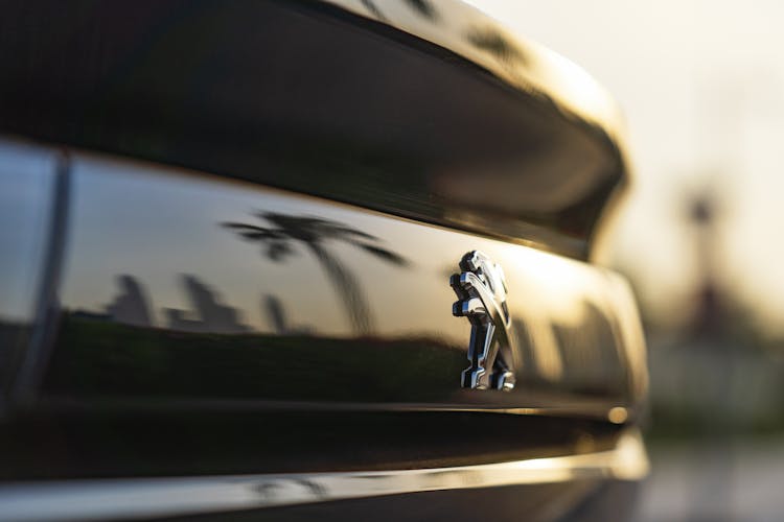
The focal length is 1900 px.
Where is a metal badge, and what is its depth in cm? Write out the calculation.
Position in the image: (484, 323)
Opposite edges: (475, 251), (493, 387)
Size in pixels = √((493 - 475)² + (387 - 251)²) = 137 px
Physical size ≈ 7.5 cm
Distance from the camera = focal length × physical size / size in pixels = 1900 × 7.5 / 137 = 104.0 cm
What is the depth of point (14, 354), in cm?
76.3
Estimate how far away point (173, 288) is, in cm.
82.2
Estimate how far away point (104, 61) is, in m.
0.821
